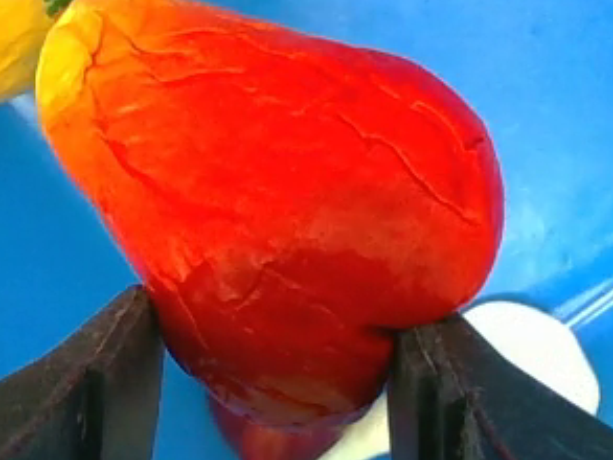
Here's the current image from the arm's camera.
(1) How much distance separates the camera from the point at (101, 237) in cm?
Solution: 29.6 centimetres
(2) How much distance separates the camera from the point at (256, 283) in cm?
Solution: 11.9 centimetres
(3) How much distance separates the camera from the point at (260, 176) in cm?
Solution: 11.8 centimetres
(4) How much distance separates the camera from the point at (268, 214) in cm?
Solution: 11.8 centimetres
